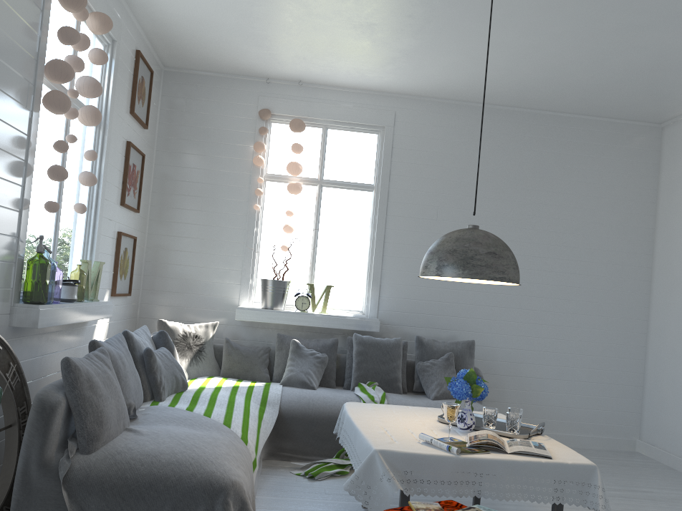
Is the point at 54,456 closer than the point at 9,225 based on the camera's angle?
Yes

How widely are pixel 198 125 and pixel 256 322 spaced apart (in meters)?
2.18

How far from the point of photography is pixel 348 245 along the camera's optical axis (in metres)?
6.94

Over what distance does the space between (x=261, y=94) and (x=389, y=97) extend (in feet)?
4.56

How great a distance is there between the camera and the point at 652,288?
7.02 metres

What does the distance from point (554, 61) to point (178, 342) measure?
169 inches

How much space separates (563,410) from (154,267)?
4.70m

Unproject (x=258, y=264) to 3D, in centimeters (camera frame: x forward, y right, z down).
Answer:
(685, -89, 10)

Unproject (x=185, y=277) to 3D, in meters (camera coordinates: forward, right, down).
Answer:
(6.72, -1.64, 0.23)

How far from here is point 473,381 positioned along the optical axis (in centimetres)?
364

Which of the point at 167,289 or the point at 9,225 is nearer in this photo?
the point at 9,225

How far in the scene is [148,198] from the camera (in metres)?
6.71

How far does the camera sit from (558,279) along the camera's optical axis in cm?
701

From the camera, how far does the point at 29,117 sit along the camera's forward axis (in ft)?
12.2

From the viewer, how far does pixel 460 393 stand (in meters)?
3.60

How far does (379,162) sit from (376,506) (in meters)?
4.53

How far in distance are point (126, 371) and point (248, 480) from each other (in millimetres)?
1229

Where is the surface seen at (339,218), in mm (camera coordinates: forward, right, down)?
(6945, -11, -401)

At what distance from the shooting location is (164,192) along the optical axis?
266 inches

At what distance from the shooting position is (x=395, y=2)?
15.9 ft

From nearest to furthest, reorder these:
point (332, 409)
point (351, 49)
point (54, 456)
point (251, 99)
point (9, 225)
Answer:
point (54, 456) → point (9, 225) → point (332, 409) → point (351, 49) → point (251, 99)

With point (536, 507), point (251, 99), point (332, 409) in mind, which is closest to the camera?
point (536, 507)

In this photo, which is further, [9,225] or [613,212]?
[613,212]
